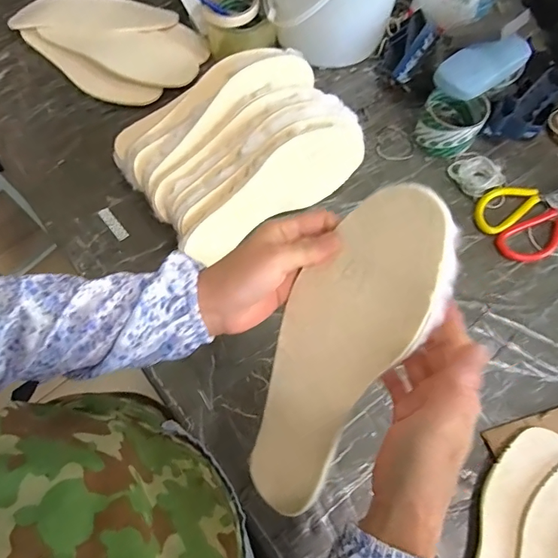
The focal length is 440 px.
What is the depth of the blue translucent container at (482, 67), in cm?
60.0
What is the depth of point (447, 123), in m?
0.60
